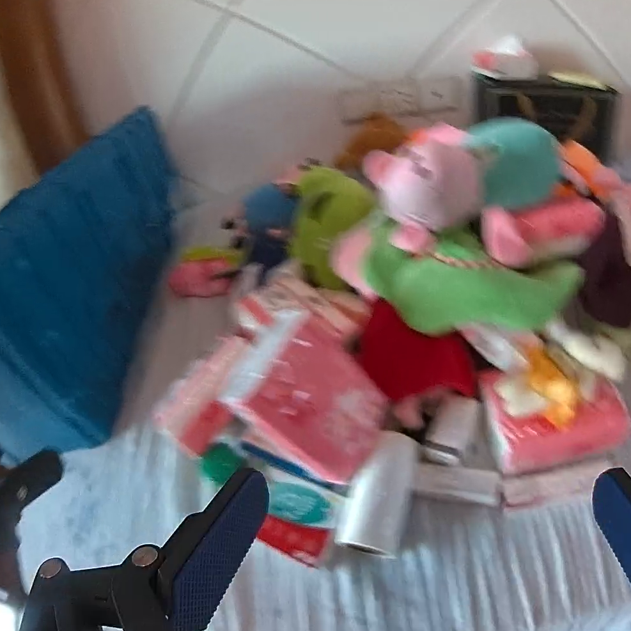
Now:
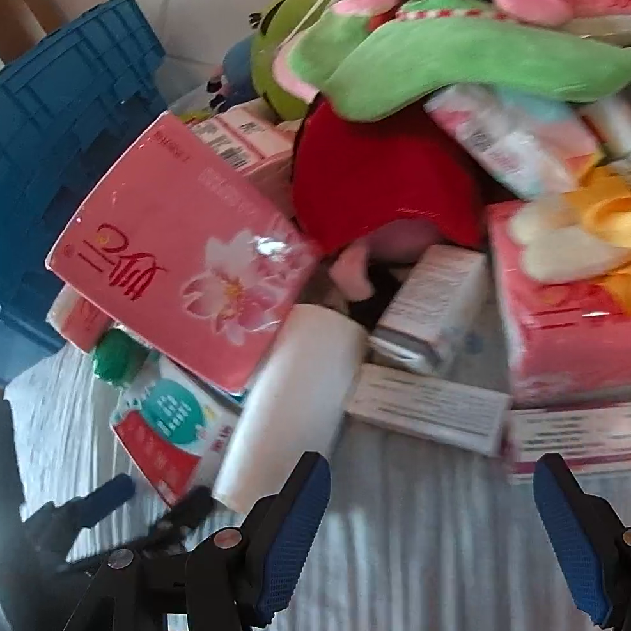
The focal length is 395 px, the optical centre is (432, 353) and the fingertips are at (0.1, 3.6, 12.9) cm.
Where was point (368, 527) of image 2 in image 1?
[430, 552]
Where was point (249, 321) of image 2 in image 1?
[358, 442]
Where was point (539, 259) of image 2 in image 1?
[512, 406]
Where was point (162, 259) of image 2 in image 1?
[311, 406]
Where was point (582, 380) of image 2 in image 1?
[538, 461]
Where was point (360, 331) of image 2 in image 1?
[417, 444]
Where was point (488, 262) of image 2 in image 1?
[481, 404]
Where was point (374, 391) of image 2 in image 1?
[428, 477]
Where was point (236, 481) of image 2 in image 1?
[359, 534]
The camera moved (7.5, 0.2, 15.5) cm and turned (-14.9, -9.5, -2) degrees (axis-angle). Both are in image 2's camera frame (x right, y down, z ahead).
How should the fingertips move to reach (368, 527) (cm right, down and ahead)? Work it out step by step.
In image 1: (430, 552)
Lens distortion: noticeable, but triangulation still works here
Corrected for the turn = (430, 552) rotated by (14.9, 9.5, 2) degrees = (489, 438)
Parallax in x = 489 - 368 = 121 px
Pixels from centre = 489 - 432 = 57 px
Depth = (focal length × move right - pixels from centre × move ahead) / parallax = (395 × 7.5 - 57 × 15.5) / 121 = (2962.5 - 883.5) / 121 = 2079 / 121 = 17.2 cm
Right of the camera ≈ -3.0 cm
Down from the camera ≈ 8.3 cm
From the fingertips = (right, down, depth) - fingertips = (-3.0, 8.3, 17.2) - (0.1, 3.6, 12.9) = (-3.1, 4.7, 4.3) cm
Is that point where the fingertips would close? no
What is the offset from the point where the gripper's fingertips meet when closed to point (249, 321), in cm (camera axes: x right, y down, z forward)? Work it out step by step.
In image 1: (358, 442)
Lens distortion: noticeable, but triangulation still works here
Corrected for the turn = (358, 442) rotated by (14.9, 9.5, 2) degrees = (424, 336)
Parallax in x = 424 - 249 = 175 px
Pixels from centre = 424 - 432 = -8 px
Depth = (focal length × move right - pixels from centre × move ahead) / parallax = (395 × 7.5 - (-8) × 15.5) / 175 = (2962.5 - (-124)) / 175 = 3086.5 / 175 = 17.6 cm
Right of the camera ≈ -8.9 cm
Down from the camera ≈ -1.5 cm
From the fingertips = (right, down, depth) - fingertips = (-8.9, -1.5, 17.6) - (0.1, 3.6, 12.9) = (-9.0, -5.1, 4.7) cm
Is that point where the fingertips would close? no
